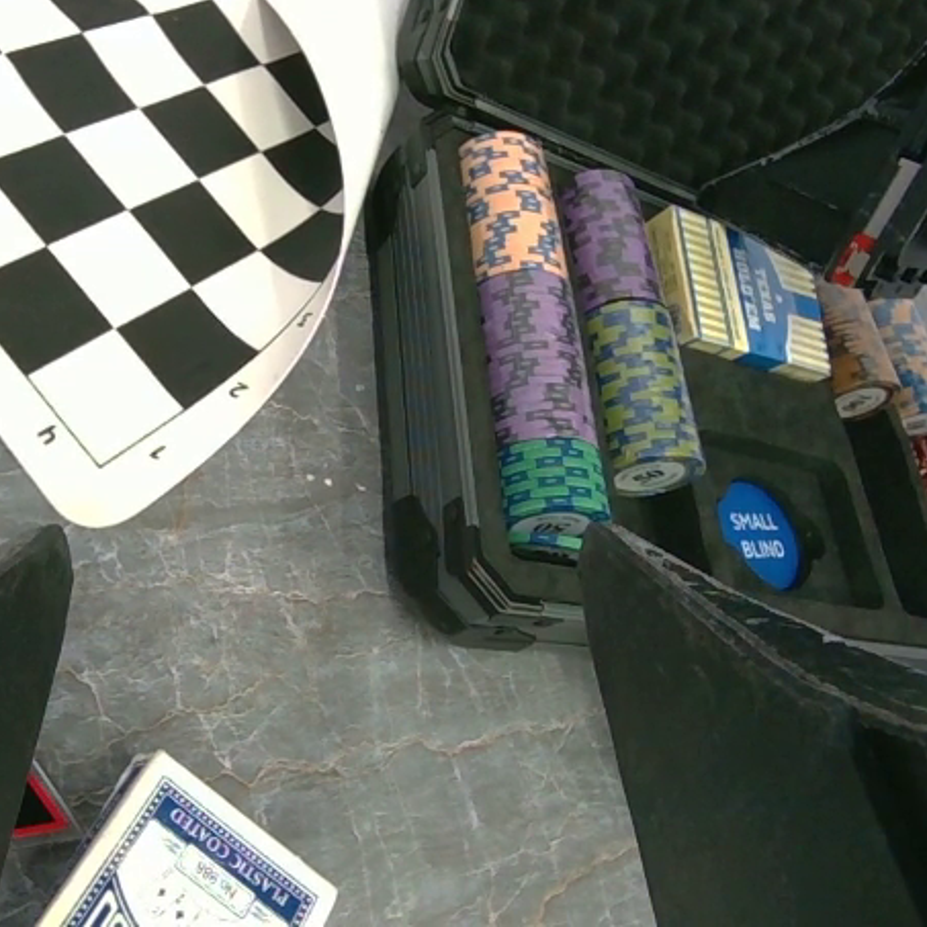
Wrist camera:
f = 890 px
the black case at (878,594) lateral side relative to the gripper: right
